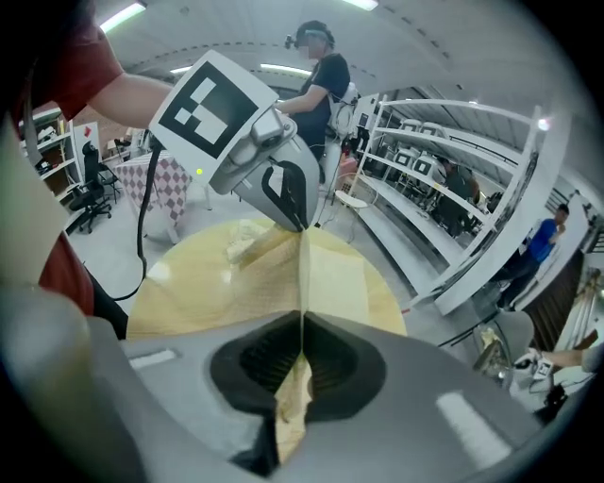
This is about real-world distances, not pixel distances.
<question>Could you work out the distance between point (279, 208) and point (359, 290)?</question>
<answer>276 millimeters</answer>
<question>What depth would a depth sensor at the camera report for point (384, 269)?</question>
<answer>1495 millimeters</answer>
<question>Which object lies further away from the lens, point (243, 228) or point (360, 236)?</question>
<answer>point (360, 236)</answer>
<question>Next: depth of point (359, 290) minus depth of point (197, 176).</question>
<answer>231 millimeters</answer>
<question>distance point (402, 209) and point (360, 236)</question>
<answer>682 millimeters</answer>
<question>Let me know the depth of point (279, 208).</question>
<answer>168 millimeters</answer>
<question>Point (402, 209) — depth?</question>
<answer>1367 millimeters</answer>
